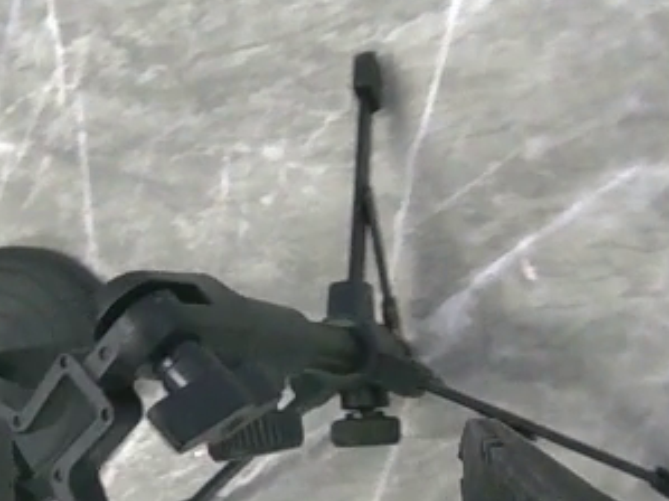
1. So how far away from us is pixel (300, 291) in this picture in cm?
37.3 cm
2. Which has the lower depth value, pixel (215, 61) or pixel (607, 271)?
pixel (607, 271)
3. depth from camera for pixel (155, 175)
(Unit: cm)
40.1 cm
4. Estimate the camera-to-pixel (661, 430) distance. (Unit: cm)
32.6 cm
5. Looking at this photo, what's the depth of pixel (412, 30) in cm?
37.5 cm
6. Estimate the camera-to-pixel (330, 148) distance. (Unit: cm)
37.8 cm
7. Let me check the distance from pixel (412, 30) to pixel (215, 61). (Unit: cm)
8.2 cm
